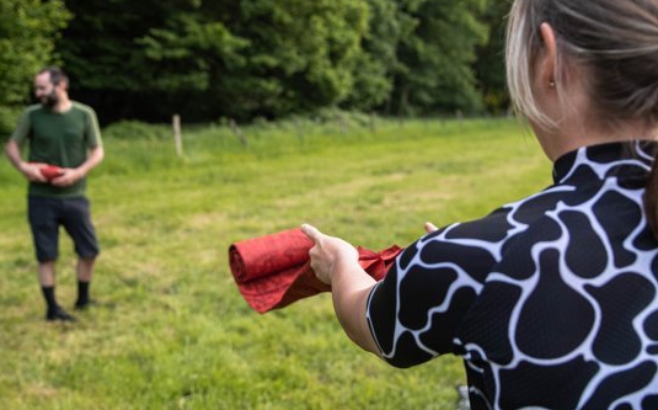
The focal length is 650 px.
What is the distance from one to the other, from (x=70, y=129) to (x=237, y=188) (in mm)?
6608

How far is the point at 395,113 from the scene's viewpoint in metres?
39.3

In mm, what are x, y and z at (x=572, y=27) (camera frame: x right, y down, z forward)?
(392, -286, 1017)

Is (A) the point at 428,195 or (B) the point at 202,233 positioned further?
(A) the point at 428,195

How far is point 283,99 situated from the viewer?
90.4ft

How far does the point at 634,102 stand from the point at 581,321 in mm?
370

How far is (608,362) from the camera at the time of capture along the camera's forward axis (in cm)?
94

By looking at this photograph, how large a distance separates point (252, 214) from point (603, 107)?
29.9 feet

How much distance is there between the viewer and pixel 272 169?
48.7ft

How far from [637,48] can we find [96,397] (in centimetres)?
418

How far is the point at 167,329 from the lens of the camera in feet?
18.0

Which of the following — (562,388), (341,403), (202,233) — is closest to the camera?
(562,388)

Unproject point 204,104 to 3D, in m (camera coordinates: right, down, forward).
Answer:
(-4.97, -4.09, 26.97)

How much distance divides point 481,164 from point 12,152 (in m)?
12.6

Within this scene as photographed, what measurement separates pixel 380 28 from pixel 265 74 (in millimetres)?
8949

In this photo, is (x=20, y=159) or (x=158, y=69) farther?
(x=158, y=69)

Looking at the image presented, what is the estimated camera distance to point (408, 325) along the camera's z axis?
1059mm

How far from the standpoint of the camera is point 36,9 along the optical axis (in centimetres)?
1809

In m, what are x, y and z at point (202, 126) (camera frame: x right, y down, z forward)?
(-4.43, -2.79, 23.59)

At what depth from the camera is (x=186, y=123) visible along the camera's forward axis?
2667 cm

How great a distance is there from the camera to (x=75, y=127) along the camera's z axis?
574 centimetres

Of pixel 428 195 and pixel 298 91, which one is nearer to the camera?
pixel 428 195

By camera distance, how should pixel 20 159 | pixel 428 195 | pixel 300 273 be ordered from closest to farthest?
pixel 300 273
pixel 20 159
pixel 428 195
